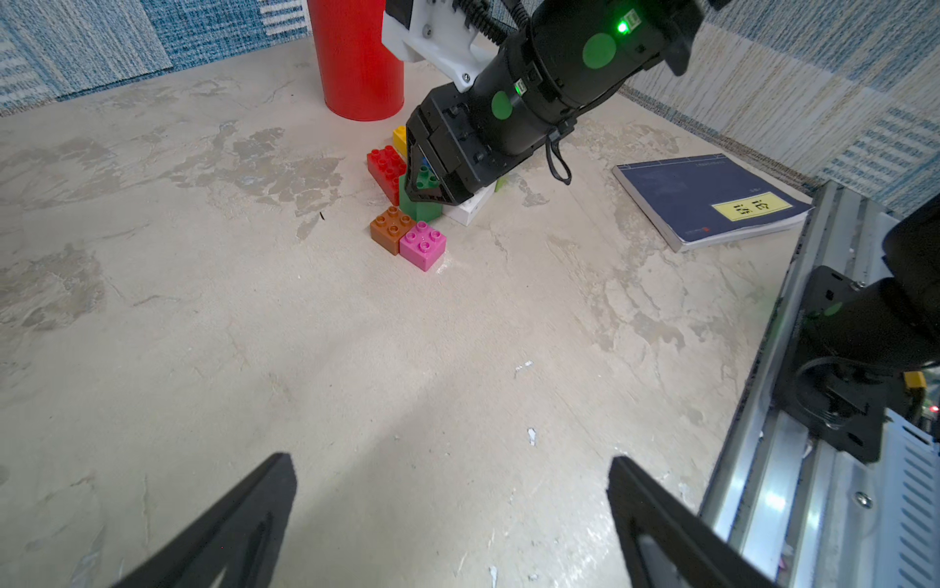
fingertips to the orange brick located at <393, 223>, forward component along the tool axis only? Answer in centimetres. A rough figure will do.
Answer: 23 cm
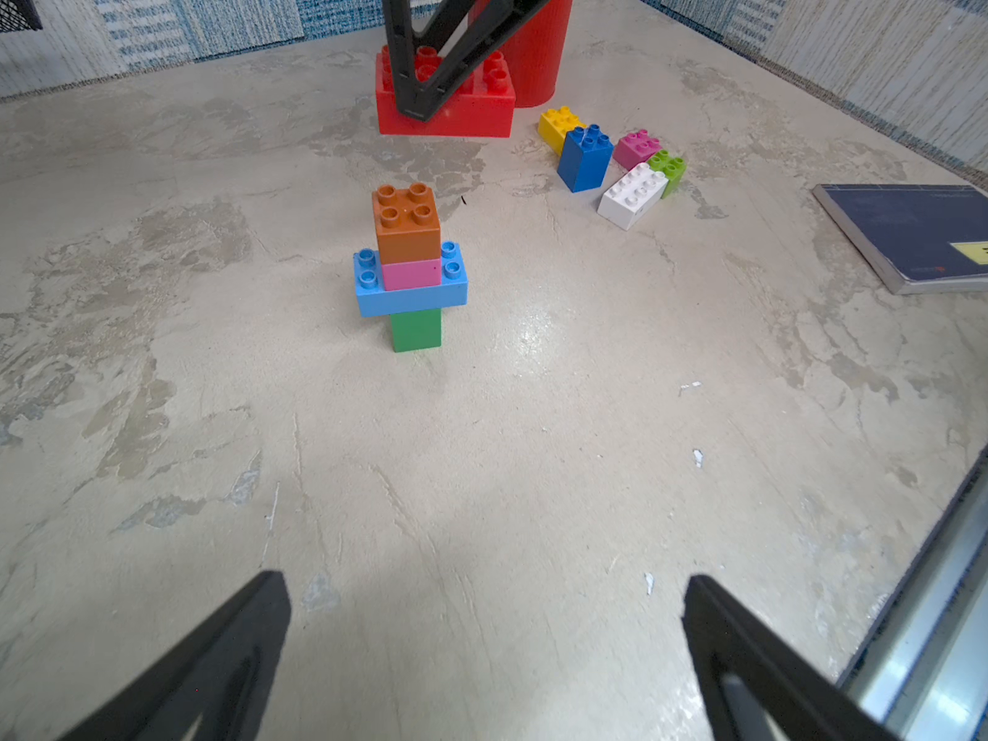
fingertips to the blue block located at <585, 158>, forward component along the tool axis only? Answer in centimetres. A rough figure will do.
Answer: 33 cm
